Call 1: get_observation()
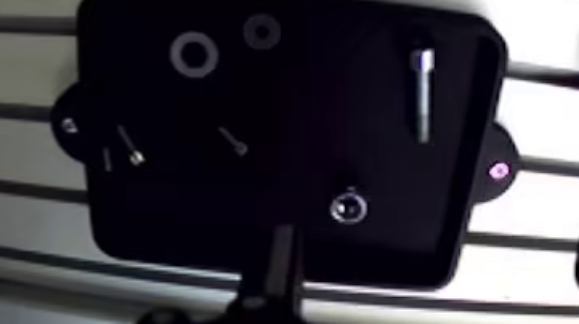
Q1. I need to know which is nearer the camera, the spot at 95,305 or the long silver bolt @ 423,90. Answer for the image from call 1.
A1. the long silver bolt @ 423,90

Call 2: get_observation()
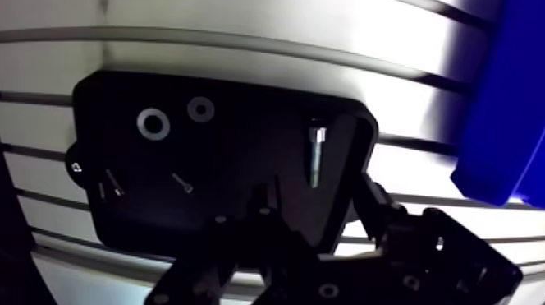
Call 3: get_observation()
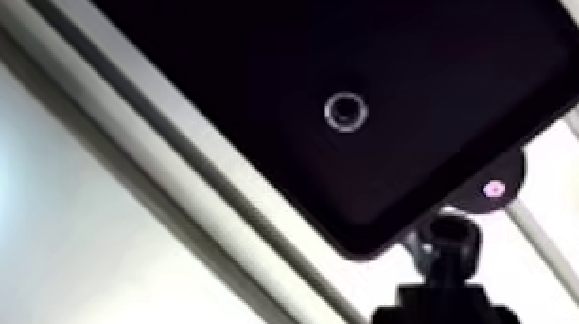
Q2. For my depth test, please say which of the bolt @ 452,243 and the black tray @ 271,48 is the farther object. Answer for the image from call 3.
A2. the black tray

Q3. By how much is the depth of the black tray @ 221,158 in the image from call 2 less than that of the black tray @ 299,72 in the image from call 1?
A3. 0.077 m

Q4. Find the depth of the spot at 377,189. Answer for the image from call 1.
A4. approximately 0.313 m

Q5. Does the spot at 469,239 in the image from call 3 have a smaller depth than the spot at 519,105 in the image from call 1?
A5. yes

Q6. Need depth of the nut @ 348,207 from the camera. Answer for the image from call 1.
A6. approximately 0.315 m

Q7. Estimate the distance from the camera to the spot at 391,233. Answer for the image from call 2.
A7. approximately 0.110 m

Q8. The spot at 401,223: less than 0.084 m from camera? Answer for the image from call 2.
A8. no

